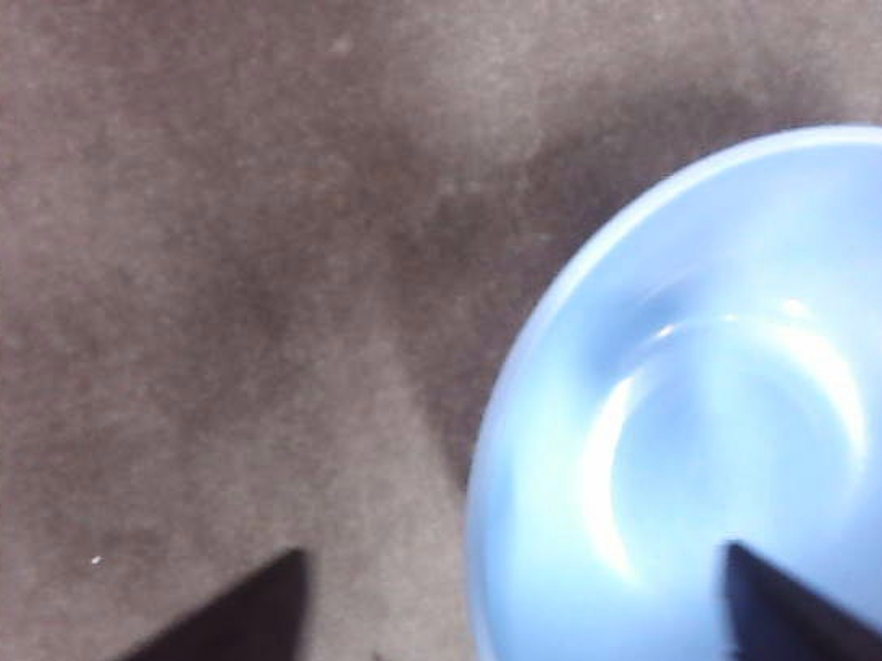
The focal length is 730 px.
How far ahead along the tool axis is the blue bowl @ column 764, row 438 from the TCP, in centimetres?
4.8
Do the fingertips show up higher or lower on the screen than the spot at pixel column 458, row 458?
lower
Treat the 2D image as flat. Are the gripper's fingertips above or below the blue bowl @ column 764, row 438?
below
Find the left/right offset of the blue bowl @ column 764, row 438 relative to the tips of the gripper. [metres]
right: 0.055
